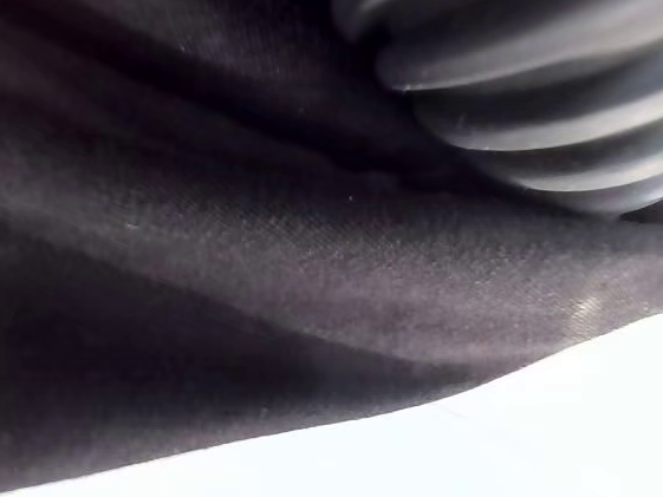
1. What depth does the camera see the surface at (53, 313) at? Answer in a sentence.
From the look of it, the surface at (53, 313) is 0.063m from the camera.
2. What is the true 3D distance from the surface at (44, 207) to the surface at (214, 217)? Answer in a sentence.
The surface at (214, 217) lies at a distance from the surface at (44, 207) of about 0.028m.
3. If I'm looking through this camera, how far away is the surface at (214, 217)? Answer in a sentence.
The image puts the surface at (214, 217) at a depth of 0.062m.
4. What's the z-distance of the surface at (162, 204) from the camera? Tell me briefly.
The depth of the surface at (162, 204) is 0.062m.
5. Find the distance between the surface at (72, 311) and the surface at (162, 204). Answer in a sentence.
A string stretched from the surface at (72, 311) to the surface at (162, 204) would measure 0.026m.
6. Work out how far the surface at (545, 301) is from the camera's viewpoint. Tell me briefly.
From the lens, the surface at (545, 301) is about 0.072m away.
